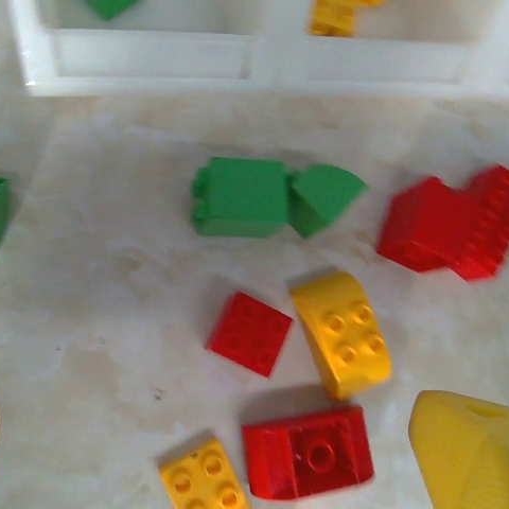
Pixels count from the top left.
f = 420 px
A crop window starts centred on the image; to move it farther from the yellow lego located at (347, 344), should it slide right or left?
left
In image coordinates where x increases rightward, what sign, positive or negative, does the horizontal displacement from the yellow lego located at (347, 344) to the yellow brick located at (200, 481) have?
negative
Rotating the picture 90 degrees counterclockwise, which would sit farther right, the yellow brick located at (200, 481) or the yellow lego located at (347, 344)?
the yellow brick
